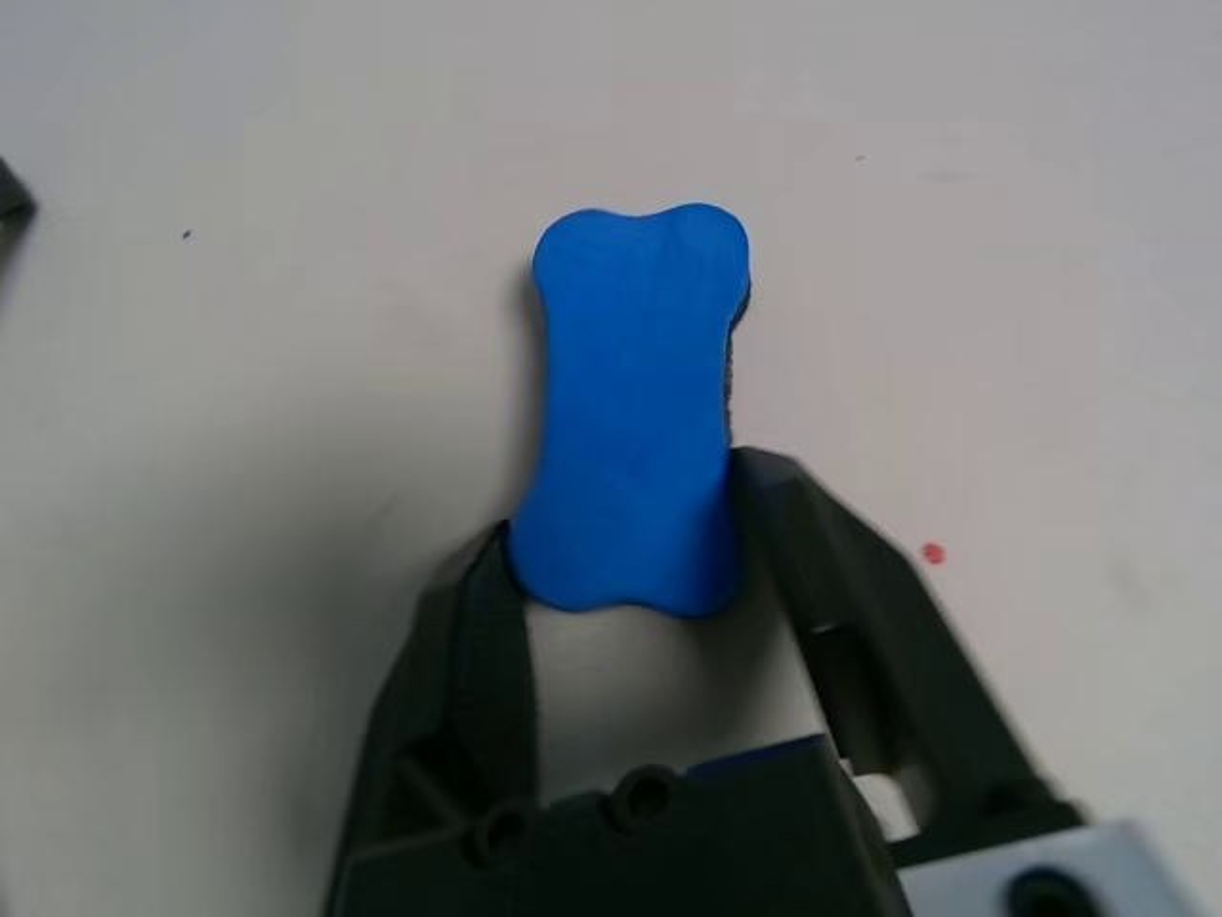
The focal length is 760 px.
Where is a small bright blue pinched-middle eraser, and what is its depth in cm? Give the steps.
Pixel: (636, 413)
Opposite edges: (620, 603), (638, 216)
Apparent size = sqrt((638 - 620)**2 + (603 - 216)**2) = 387 px
Real size ~ 7.1 cm
Depth = focal length * real size / apparent size = 760 * 7.1 / 387 = 13.9 cm
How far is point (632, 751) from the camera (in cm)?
14.3
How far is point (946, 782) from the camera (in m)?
0.07
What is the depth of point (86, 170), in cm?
17.6
